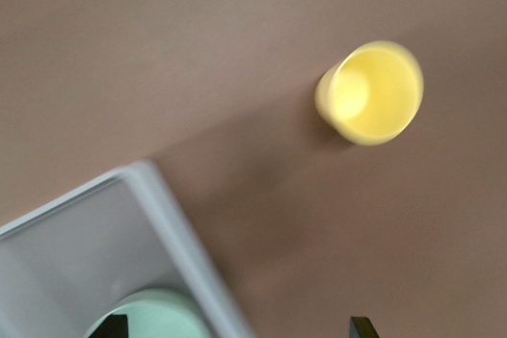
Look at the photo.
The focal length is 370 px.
The correct sideways move for the gripper to line up with the yellow cup is to the right.
Gripper direction (vertical, image) to get away from the yellow cup: down.
